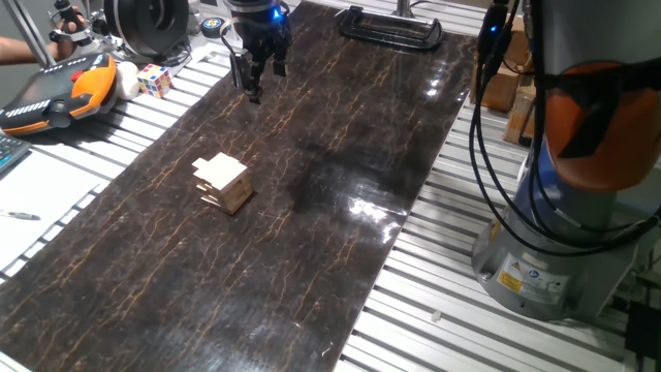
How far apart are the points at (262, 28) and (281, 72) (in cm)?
14.7
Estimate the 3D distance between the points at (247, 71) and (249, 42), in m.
0.044
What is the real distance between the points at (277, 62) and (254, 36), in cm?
12.4
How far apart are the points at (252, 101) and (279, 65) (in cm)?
9.7
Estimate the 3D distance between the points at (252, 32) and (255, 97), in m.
0.115
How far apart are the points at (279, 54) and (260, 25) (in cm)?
12.2
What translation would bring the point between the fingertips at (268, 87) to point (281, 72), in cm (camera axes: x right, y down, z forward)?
2.1, -3.0, 2.1
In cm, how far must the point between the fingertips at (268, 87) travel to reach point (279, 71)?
4.3
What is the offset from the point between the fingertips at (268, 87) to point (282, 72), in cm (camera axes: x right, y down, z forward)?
2.3, -3.0, 2.0
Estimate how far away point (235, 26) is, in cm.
72.7
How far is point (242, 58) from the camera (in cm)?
72.0
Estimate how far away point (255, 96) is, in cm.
79.4
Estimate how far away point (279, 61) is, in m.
0.840
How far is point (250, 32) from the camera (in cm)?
71.7
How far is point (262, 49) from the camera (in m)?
0.753
